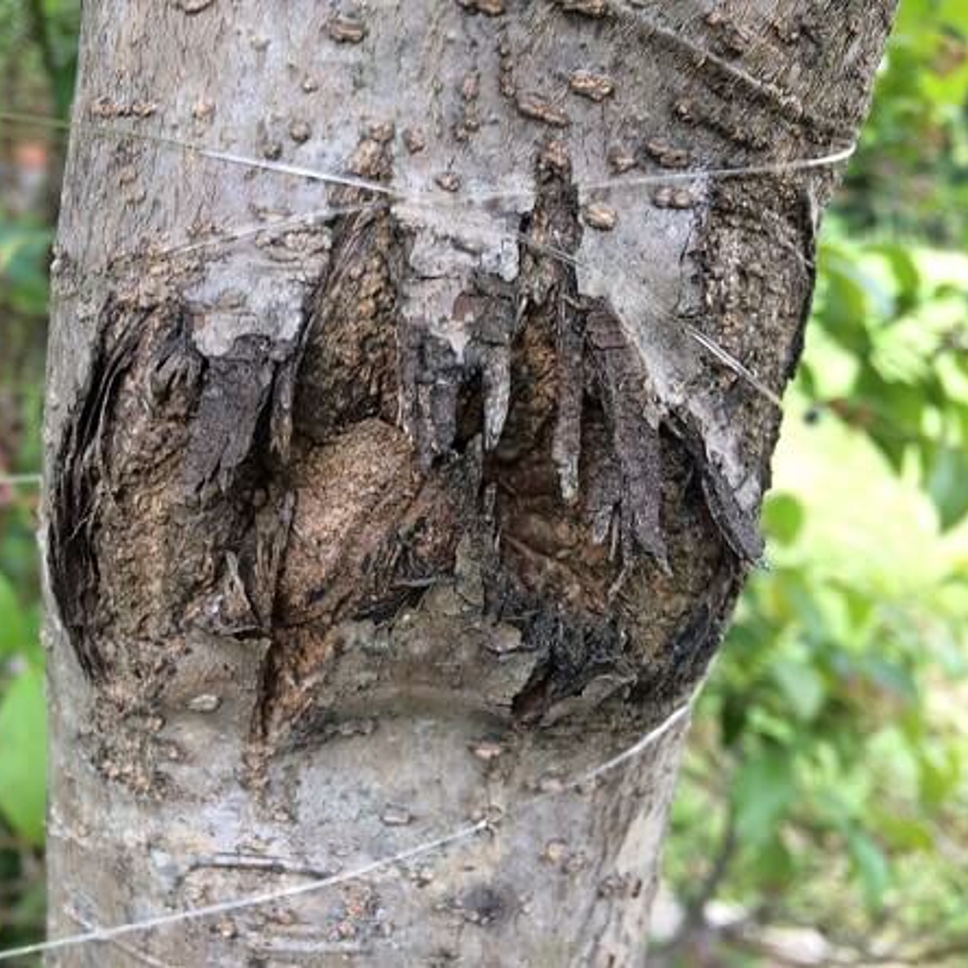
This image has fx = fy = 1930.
The green leaf at (20, 757) — depth? 47.9 cm
Pixel (474, 663) — depth? 34.6 cm
Pixel (267, 134) — depth? 33.3 cm
Pixel (345, 201) — depth? 33.1 cm
